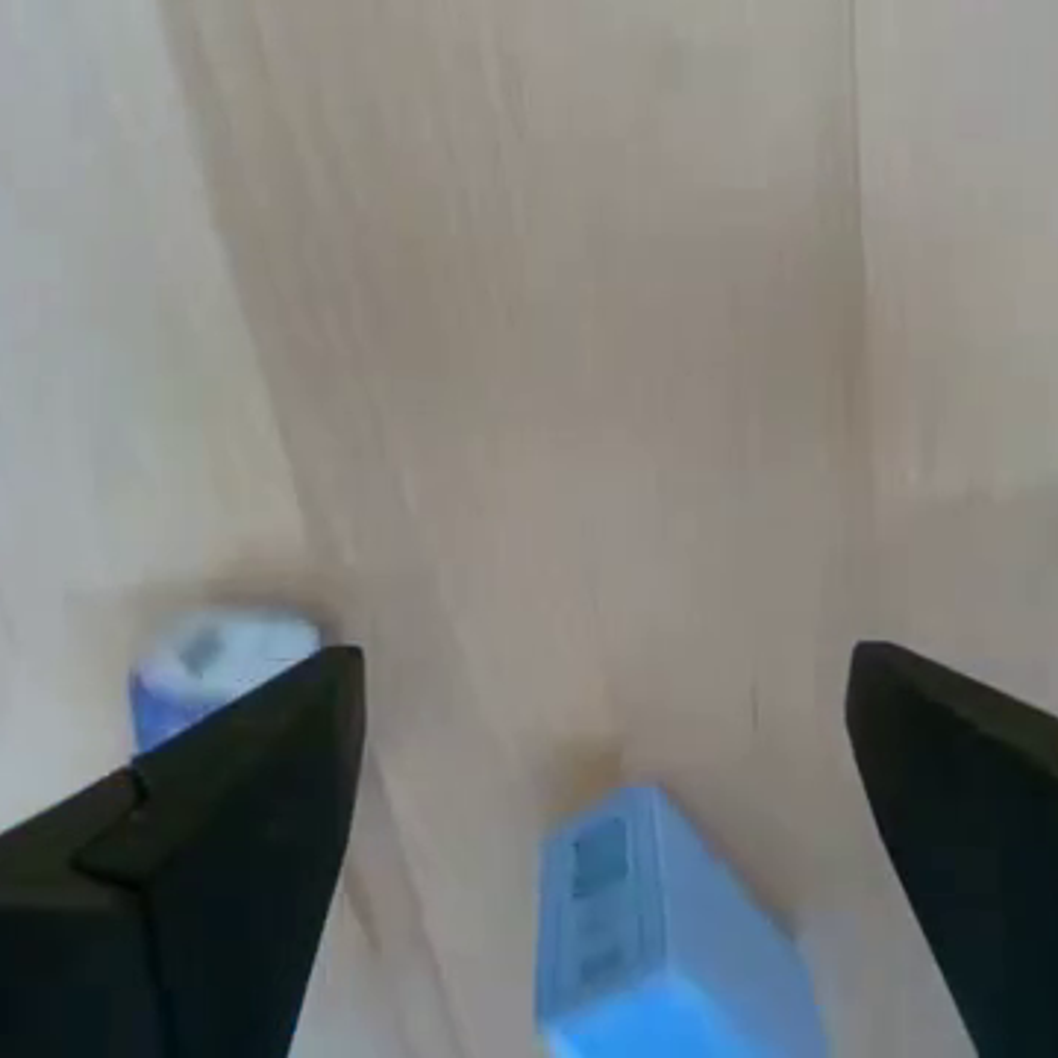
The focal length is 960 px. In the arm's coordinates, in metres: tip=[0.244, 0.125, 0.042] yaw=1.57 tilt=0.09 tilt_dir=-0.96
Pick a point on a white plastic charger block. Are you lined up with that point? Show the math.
White plastic charger block: at (671, 971)
Spot straight below the gripper: (616, 502)
Error right in the picture: about 0.009 m
Error up in the picture: about -0.055 m
Picture right, in the arm's axes = (cos(yaw), sin(yaw)) = (cos(1.57), sin(1.57)) = (0.001, 1.000)
Picture up, in the arm's axes = (-sin(yaw), cos(yaw)) = (-1.000, 0.001)
Move = error right * picture right + error up * picture up = 0.009 * (0.001, 1.000) + (-0.055) * (-1.000, 0.001) = (0.055, 0.009) m
New position = tip + move = (0.244, 0.125) + (0.055, 0.009) = (0.299, 0.134) m
Length of the move = sqrt(0.055^2 + 0.009^2) = 0.056 m
Lined up (within 0.02 m)? 0.056 >= 0.02, so no
